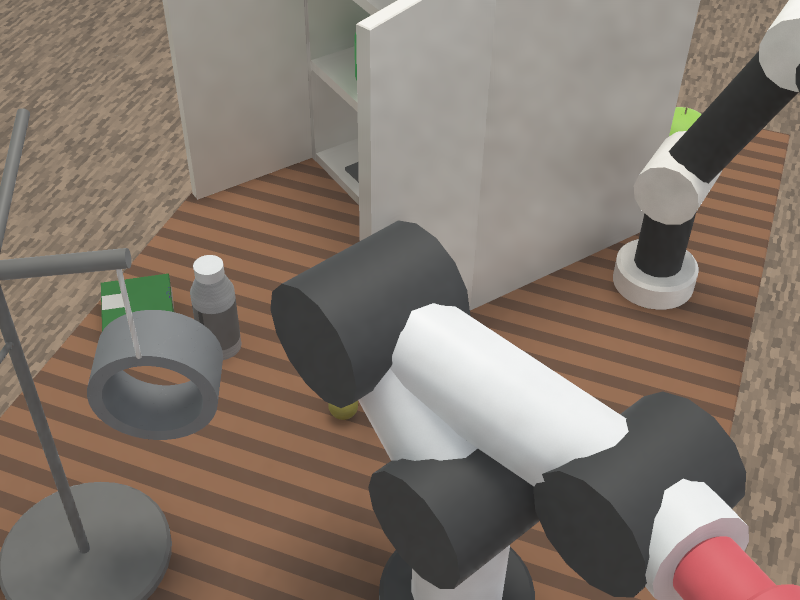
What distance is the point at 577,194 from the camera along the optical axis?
116.8 centimetres

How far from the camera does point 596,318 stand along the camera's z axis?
1.182 m

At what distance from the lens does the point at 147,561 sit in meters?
0.934

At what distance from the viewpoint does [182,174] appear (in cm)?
268.8

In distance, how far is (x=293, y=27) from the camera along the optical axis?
4.082ft

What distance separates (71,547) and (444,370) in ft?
1.385

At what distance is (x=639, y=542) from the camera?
0.679 m

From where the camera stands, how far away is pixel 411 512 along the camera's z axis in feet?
2.486

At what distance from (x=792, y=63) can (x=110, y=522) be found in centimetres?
73.9

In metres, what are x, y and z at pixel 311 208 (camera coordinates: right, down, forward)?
(-0.110, -0.114, 1.315)

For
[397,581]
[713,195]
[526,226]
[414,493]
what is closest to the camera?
[414,493]

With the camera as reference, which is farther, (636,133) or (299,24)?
(299,24)

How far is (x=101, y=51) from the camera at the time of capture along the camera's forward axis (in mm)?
3108

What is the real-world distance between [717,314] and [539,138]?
305 millimetres

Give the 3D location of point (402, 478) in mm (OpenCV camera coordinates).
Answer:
(2, 126, 745)

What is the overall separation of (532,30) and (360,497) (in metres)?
0.465

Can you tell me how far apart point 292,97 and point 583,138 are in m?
0.388

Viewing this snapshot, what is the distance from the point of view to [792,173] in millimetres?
2726

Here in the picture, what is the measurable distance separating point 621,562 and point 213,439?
48.4cm

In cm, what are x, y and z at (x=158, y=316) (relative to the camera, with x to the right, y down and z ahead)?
(-18.3, 1.3, 80.0)

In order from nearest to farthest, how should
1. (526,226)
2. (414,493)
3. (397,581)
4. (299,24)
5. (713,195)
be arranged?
(414,493)
(397,581)
(526,226)
(299,24)
(713,195)

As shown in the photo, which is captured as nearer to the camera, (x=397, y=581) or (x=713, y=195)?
(x=397, y=581)
